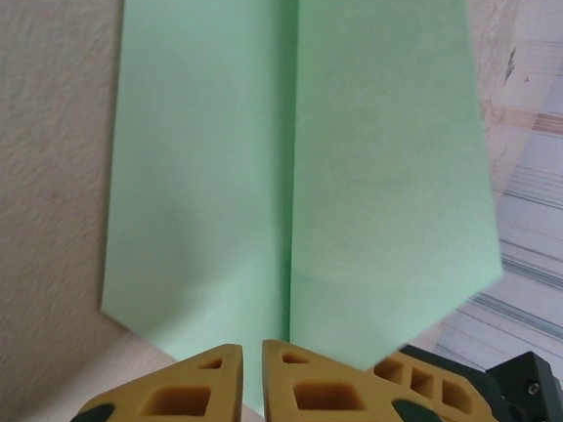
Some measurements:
Q1. For alignment with the paper at column 394, row 231, is a rightward move of the end effector required?
A: Yes B: No
A1. A

Q2. how far forward must the claw go to be level with the paper at column 394, row 231
A: 3.1 centimeters B: 6.0 centimeters C: 11.4 centimeters
A2. A

